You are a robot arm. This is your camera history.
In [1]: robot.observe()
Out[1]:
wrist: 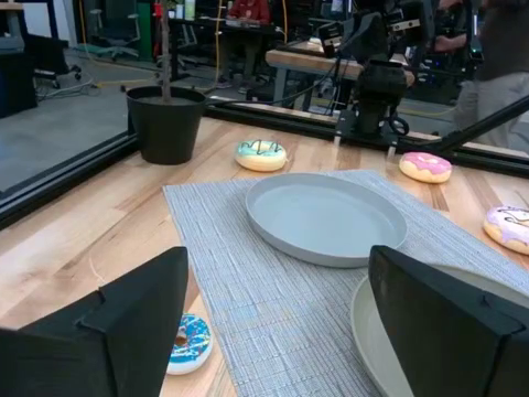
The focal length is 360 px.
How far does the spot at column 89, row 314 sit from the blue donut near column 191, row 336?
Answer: Around 8.3 in
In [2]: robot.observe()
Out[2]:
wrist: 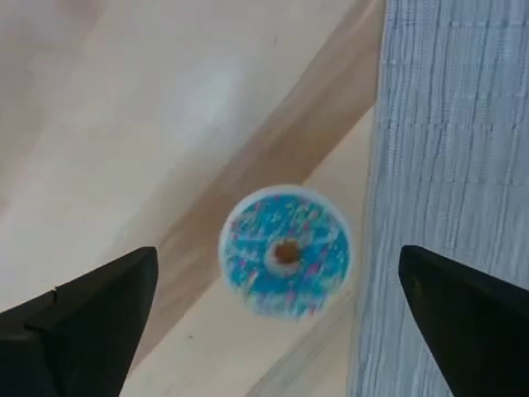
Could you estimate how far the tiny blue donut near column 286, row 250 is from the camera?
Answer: Around 5.2 in
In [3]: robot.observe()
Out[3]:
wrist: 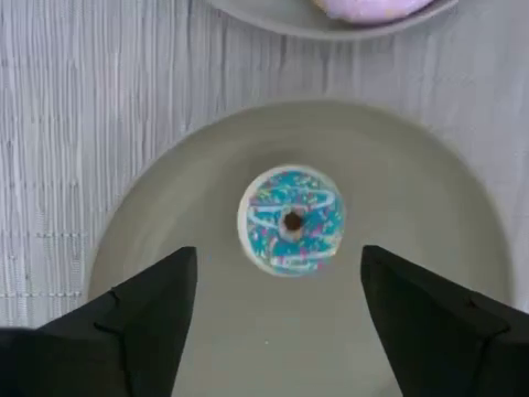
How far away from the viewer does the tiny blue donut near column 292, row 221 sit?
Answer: Around 6.4 in
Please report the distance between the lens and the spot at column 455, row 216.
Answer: Around 7.2 in
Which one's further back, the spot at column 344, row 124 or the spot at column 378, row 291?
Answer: The spot at column 344, row 124
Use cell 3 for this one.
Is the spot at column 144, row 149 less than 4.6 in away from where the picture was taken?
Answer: Nope
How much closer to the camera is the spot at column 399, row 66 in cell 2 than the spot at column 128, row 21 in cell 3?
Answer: 1.0 in
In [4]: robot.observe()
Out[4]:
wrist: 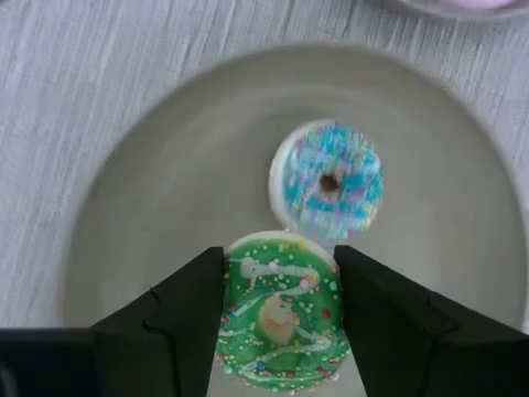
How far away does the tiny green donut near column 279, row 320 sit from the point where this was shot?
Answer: Around 3.8 in
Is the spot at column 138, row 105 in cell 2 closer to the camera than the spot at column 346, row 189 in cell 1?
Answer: Yep
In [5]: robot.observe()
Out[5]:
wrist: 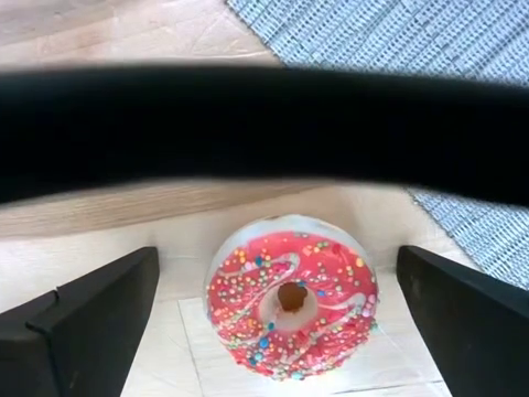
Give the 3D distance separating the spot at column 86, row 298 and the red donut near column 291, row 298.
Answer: Around 2.3 in
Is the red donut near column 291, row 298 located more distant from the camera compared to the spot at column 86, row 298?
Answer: Yep
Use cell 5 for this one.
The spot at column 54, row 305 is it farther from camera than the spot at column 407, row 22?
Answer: Nope
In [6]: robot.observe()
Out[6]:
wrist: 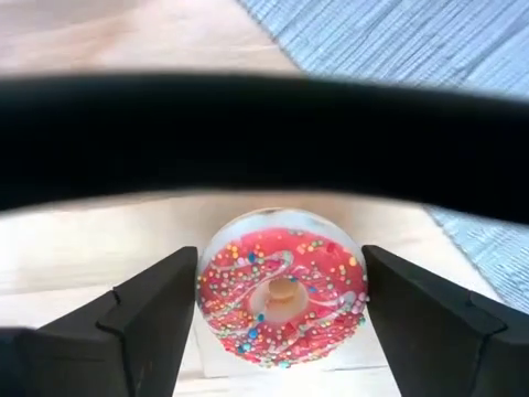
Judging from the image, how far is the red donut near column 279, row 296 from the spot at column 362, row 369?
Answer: Around 2.3 in
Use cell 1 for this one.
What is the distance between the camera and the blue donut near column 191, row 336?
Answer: Around 10.2 in
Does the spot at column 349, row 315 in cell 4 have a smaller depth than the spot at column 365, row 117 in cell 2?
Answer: Yep
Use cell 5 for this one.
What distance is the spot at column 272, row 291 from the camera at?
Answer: Around 4.2 in
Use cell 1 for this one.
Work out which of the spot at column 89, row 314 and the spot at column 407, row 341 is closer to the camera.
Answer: The spot at column 89, row 314
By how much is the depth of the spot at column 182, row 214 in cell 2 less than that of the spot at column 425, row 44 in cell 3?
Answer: 1.1 in
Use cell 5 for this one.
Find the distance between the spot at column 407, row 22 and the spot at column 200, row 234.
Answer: Around 3.3 in
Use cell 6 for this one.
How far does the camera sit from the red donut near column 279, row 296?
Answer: Around 4.2 in
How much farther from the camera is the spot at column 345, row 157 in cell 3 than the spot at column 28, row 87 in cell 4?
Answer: 1.5 in
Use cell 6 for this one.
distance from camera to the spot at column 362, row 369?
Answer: Around 5.4 in
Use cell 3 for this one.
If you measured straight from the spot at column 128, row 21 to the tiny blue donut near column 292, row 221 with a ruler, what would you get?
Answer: Around 4.6 in
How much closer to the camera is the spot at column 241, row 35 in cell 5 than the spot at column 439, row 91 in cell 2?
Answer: 1.5 in
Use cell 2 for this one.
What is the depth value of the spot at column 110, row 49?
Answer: Around 5.4 in
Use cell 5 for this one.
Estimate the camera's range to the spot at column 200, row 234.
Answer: Around 4.5 in
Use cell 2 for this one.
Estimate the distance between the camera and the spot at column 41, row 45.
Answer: Around 5.5 in
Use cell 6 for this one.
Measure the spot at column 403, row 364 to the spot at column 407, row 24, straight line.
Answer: Around 3.4 in
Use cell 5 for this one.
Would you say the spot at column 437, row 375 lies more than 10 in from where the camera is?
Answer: Nope
